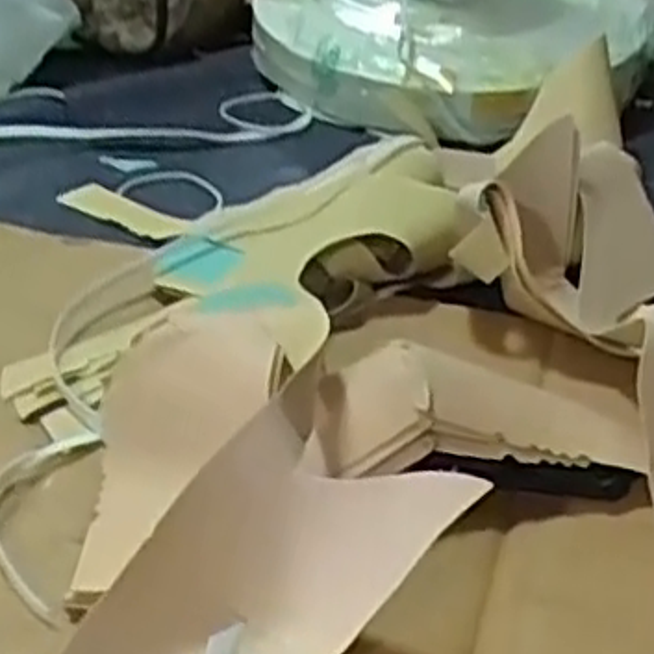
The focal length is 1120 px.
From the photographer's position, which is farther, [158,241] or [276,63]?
[276,63]

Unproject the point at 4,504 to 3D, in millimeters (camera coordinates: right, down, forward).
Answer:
(-106, 60, 381)

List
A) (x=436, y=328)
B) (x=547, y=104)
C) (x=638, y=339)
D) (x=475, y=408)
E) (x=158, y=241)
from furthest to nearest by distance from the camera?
(x=547, y=104), (x=158, y=241), (x=436, y=328), (x=638, y=339), (x=475, y=408)

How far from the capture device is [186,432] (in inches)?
14.73

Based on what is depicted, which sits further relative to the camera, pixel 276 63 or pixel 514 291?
pixel 276 63

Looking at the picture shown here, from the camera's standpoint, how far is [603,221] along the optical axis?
1.604 feet

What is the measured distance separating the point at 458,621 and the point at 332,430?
75 mm

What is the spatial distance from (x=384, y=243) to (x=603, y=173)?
0.110 metres

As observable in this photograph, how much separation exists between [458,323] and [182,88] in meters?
0.252

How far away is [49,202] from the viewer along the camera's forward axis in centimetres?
55.4

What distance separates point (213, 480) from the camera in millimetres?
335

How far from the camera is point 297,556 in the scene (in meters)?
0.328

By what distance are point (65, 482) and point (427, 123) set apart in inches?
11.87

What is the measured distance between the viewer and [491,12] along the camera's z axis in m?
0.661

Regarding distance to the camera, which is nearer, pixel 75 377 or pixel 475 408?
pixel 475 408

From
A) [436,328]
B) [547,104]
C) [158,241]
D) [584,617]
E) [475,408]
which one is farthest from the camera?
[547,104]

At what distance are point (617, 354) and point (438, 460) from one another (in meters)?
0.108

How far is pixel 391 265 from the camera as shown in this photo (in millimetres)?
486

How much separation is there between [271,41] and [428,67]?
0.102m

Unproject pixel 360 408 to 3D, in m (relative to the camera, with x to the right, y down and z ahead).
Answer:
(0.011, 0.027, 0.374)

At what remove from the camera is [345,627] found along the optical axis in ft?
1.045

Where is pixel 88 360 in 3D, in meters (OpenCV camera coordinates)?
(-0.091, 0.014, 0.443)

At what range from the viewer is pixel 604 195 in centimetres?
49.7
